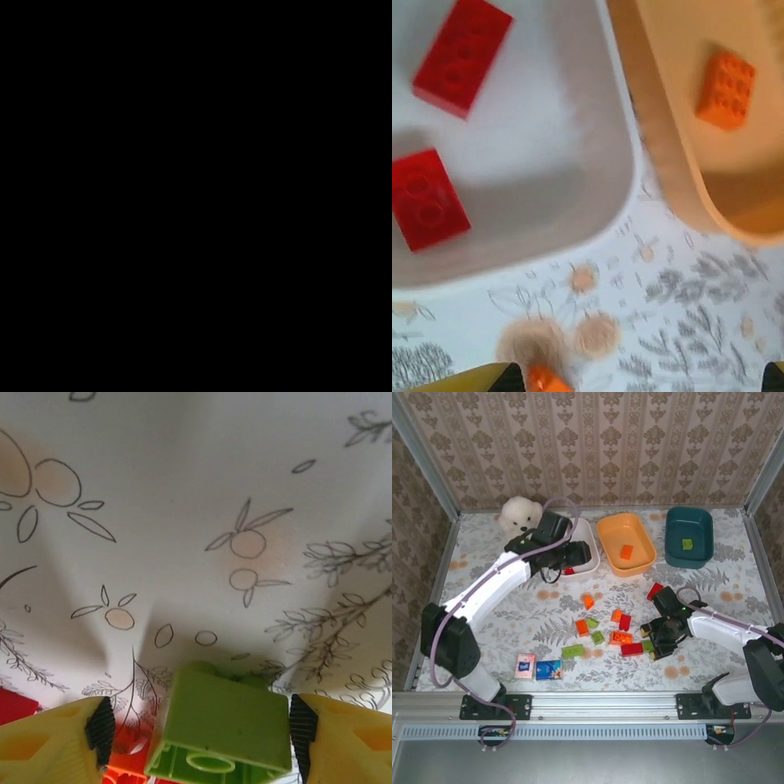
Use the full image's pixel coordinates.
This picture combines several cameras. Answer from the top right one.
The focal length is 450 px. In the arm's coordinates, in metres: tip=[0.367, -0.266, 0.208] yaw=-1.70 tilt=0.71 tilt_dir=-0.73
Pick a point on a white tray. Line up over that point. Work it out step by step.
White tray: at (608, 202)
Spot straight below the gripper: (503, 314)
Error right in the picture: about 0.049 m
Error up in the picture: about 0.062 m
Picture right, in the arm's axes = (cos(yaw), sin(yaw)) = (cos(-1.70), sin(-1.70)) = (-0.129, -0.992)
Picture up, in the arm's axes = (-sin(yaw), cos(yaw)) = (0.992, -0.129)
Move = error right * picture right + error up * picture up = 0.049 * (-0.129, -0.992) + 0.062 * (0.992, -0.129) = (0.055, -0.057) m
New position = tip + move = (0.367, -0.266) + (0.055, -0.057) = (0.422, -0.323) m
Distance to move = sqrt(0.055^2 + (-0.057)^2) = 0.079 m
Lined up before moving (within 0.02 m)? 0.079 >= 0.02, so no
